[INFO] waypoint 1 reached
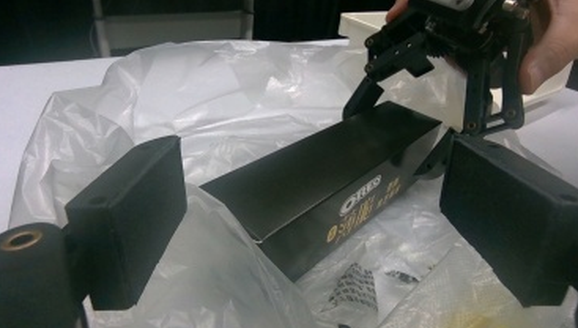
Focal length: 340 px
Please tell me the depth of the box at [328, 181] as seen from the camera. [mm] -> ~182mm
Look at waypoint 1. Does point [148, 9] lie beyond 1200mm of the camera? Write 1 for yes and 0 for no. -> 1
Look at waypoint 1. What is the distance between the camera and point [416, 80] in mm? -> ~300mm
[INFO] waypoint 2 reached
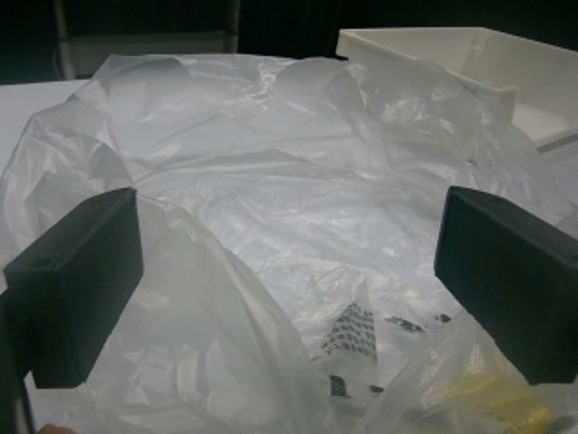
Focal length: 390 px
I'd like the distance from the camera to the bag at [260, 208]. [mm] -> ~277mm
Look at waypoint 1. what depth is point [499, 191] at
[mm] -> ~83mm
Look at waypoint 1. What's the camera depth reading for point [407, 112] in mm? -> ~267mm
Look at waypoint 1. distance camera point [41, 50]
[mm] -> ~1619mm
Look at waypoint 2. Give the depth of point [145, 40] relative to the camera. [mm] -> ~1885mm
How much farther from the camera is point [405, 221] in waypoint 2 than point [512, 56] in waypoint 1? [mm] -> 83mm
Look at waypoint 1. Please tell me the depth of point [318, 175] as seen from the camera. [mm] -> ~186mm
